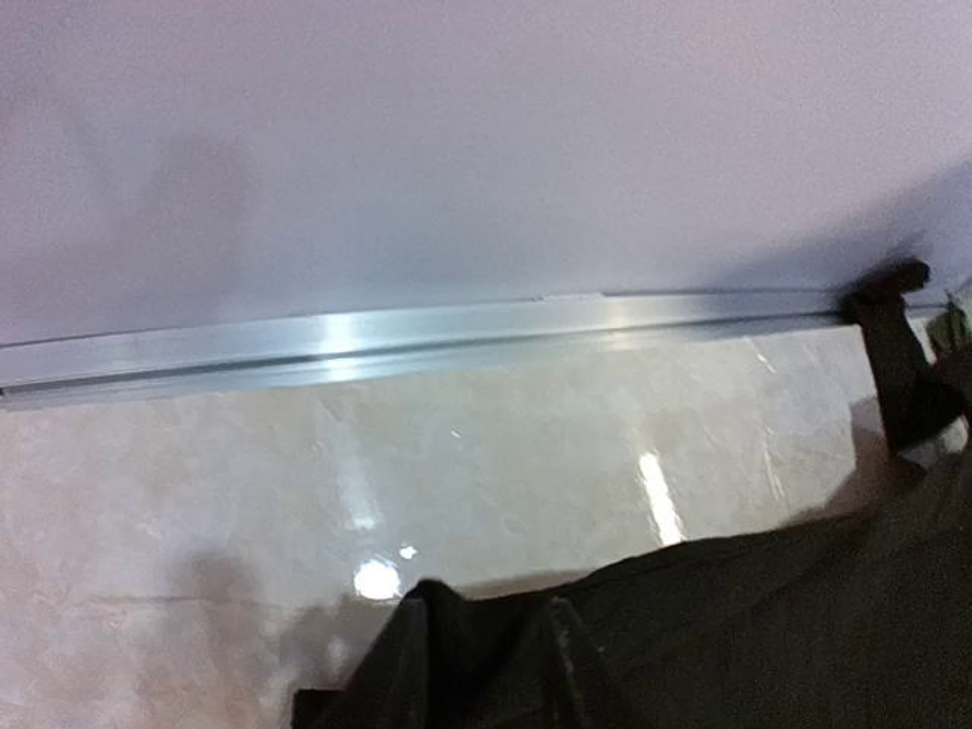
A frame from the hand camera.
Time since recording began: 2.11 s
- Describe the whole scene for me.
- A shiny metal strip runs across the view between a plain pale, slightly purple surface above and a glossy beige, marbled surface below. Dark, cloth-like material fills the lower right, and a dark narrow piece reaches up to the strip at the right. Bright spots of light reflect off the glossy surface, and soft shadows fall on both surfaces.
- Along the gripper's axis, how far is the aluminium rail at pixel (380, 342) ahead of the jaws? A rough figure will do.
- 16 cm.
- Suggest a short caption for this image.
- Metal strip beside a glossy beige surface
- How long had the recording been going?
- 2.11 s
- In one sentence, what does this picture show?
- It shows a silvery metal strip between a pale plain surface and a glossy beige one, with dark cloth-like material at the lower right.
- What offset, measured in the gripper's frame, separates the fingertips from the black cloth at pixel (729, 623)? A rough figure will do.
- Right by 12 cm, then down by 12 cm, then forward by 7 cm.
